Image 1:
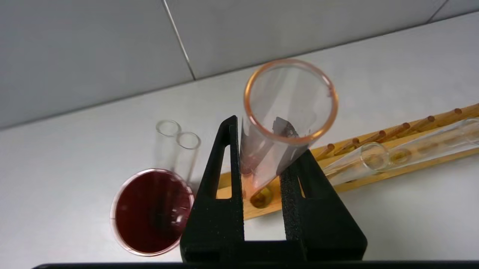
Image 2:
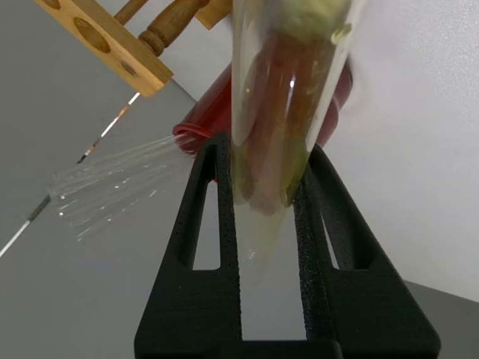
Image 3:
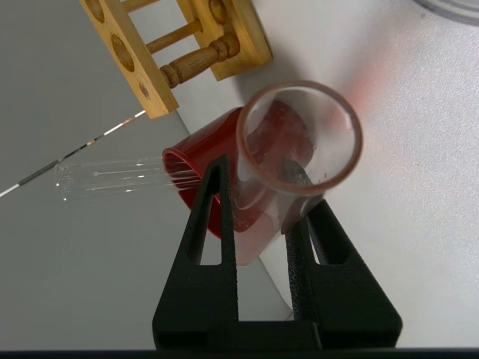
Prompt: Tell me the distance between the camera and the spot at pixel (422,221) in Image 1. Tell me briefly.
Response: About 11.8 inches.

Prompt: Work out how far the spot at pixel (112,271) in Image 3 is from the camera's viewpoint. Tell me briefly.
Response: About 15.6 inches from the camera.

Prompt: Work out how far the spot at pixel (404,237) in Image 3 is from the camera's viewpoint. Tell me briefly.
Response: Looks like 9.0 inches.

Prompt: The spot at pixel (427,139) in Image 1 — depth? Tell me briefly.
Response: Close to 9.6 inches.

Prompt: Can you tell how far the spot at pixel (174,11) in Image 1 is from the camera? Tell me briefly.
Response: Approximately 10.2 inches.

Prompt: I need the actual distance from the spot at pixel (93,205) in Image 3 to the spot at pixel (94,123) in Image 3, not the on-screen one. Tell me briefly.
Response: About 3.8 inches.

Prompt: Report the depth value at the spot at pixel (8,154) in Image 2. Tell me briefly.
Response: I'd estimate 14.0 inches.

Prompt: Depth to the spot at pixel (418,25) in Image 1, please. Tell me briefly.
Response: 15.7 inches.

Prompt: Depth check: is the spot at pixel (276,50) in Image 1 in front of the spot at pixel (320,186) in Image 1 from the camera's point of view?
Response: no

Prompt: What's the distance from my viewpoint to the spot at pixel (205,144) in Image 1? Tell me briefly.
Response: About 13.6 inches from the camera.

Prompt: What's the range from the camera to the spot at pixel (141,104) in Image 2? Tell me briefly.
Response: It's roughly 16.0 inches from the lens.

